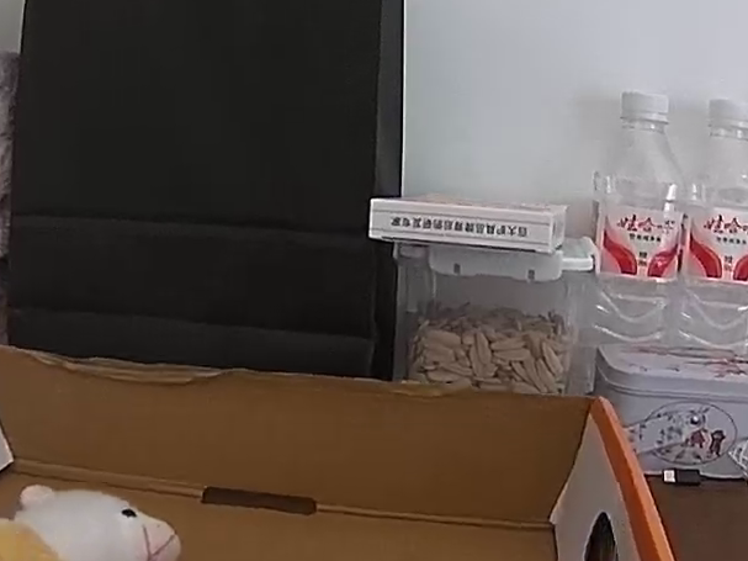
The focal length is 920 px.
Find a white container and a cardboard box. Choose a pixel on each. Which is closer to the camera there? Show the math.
White container: at (690, 413), depth ~ 51.1 cm
Cardboard box: at (382, 546), depth ~ 42.3 cm
Comparison: 42.3 < 51.1
Closer to the camera: cardboard box
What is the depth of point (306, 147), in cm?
54.2
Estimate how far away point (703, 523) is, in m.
0.46
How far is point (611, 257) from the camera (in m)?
0.58
